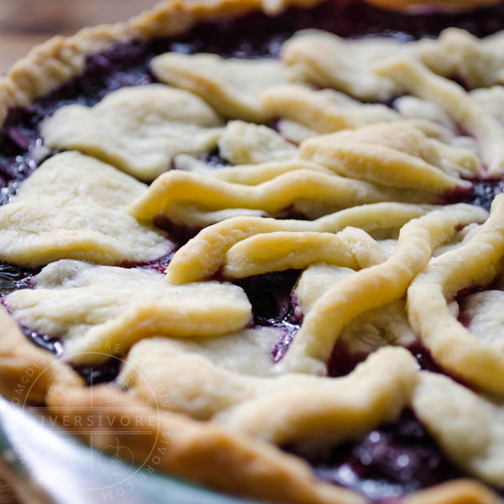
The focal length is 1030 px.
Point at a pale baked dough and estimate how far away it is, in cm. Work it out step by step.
Location: (267, 195)
Edge pixels: (128, 207), (433, 195)
Apparent size = √((433 − 128)² + (207 − 195)²) = 305 px
Physical size ≈ 8.2 cm
Depth = focal length × physical size / apparent size = 1030 × 8.2 / 305 = 27.7 cm
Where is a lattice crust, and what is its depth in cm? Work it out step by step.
Location: (244, 228)
Edge pixels: (171, 261), (428, 206)
Apparent size = √((428 − 171)² + (261 − 206)²) = 263 px
Physical size ≈ 6.6 cm
Depth = focal length × physical size / apparent size = 1030 × 6.6 / 263 = 25.8 cm
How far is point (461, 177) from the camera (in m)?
0.30
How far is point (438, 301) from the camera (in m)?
0.23
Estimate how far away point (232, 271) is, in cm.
25.3
